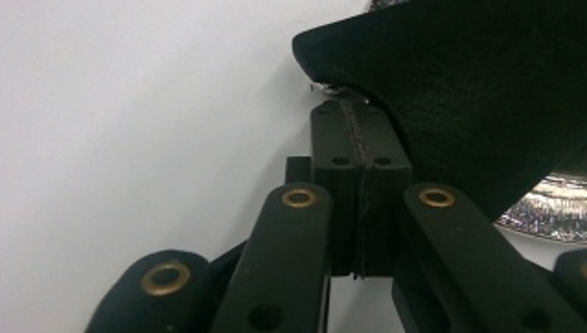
Operator: I'm wondering how far the point at (563, 212) is from the point at (530, 126). In cm, please.
Robot: around 2.3cm
Operator: Estimate the distance that separates the point at (186, 96) and the point at (414, 164). In cm, please.
Robot: around 7.0cm
Operator: I'd like to know which is nearer the camera: the point at (563, 212) or the point at (155, 39).
Robot: the point at (563, 212)
Operator: Is the point at (186, 96) more in the foreground than the point at (530, 126)? Reply YES or NO.
Robot: NO
Operator: how much further is the point at (81, 256) than the point at (379, 170) from the cam
In cm, please.
Robot: around 2.7cm
Operator: How far from the camera would you say the point at (414, 164) is in cm?
Robot: around 9.7cm
Operator: need distance the point at (379, 170) to the point at (155, 39)
In cm, please.
Robot: around 9.1cm
